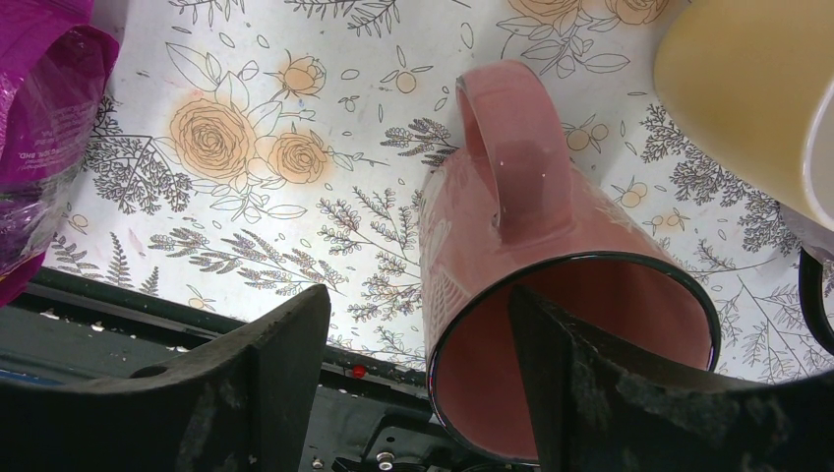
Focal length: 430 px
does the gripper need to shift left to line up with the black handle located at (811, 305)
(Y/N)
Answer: N
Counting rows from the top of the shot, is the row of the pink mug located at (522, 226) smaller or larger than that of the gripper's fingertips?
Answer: smaller
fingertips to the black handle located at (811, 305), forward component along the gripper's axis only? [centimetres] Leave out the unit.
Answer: 3.4
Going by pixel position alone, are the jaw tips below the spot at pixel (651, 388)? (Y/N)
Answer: N
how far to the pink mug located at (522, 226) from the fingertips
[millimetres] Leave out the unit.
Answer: 64
